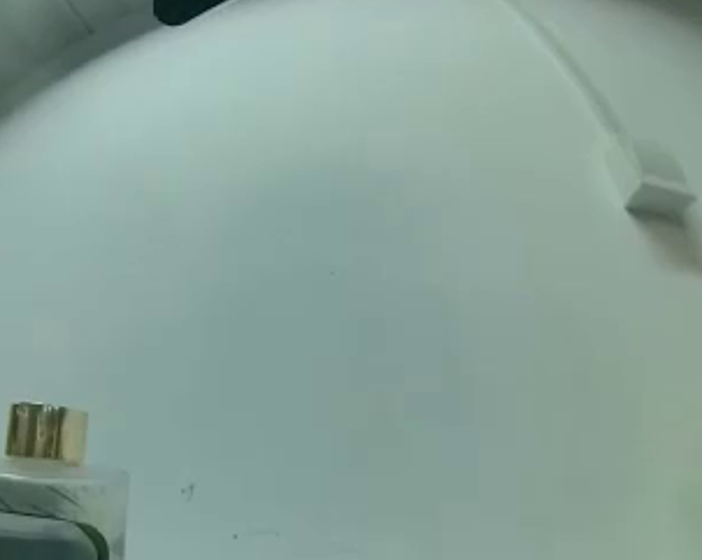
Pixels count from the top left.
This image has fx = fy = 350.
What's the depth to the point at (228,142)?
20.6 inches

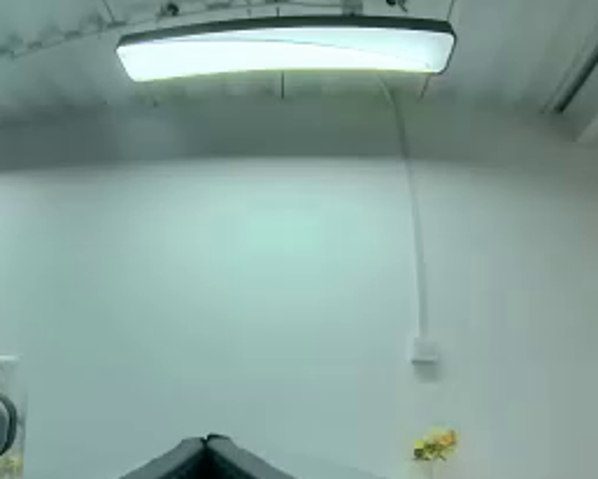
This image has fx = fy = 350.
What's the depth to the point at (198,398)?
47.1 inches

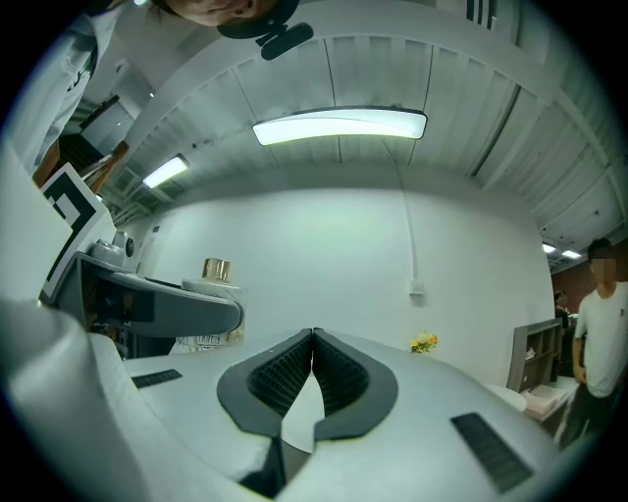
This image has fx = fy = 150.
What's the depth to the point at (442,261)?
34.2 inches

